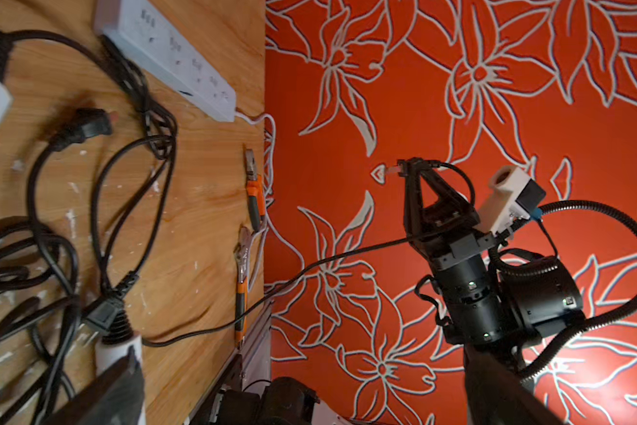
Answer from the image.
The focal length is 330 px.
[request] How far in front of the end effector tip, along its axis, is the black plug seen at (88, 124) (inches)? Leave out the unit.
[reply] 6.6
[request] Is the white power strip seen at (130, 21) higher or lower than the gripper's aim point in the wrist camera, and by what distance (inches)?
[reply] up: 3.2
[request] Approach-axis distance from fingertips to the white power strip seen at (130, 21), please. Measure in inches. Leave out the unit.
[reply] 9.1
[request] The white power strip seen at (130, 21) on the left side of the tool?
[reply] yes
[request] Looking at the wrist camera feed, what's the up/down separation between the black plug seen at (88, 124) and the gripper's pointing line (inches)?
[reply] up: 0.7
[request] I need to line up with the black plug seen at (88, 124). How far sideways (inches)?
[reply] left: 6.1
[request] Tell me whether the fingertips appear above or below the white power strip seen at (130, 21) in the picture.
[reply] below
